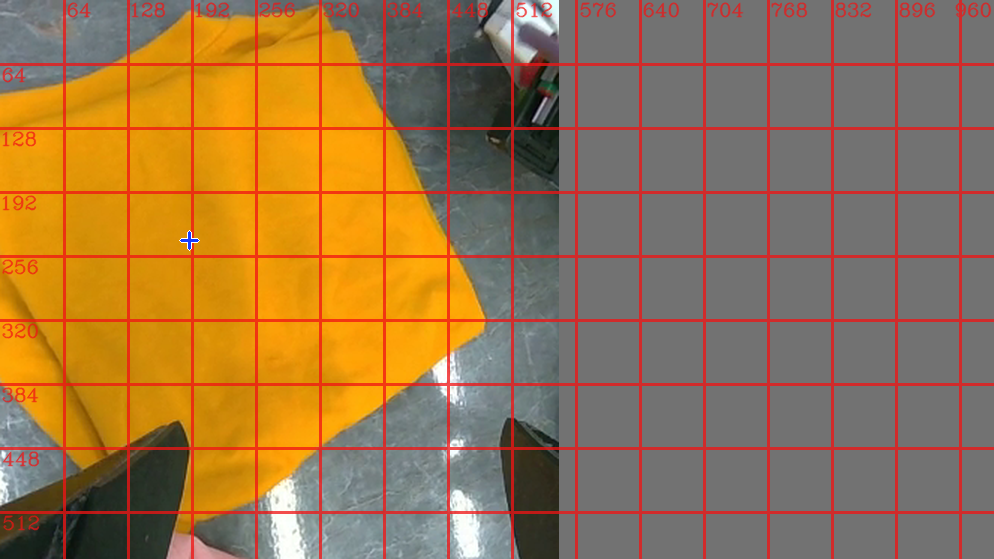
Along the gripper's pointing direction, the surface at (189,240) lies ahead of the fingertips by 16.3 centimeters.
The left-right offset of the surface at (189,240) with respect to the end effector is 8.1 centimeters left.
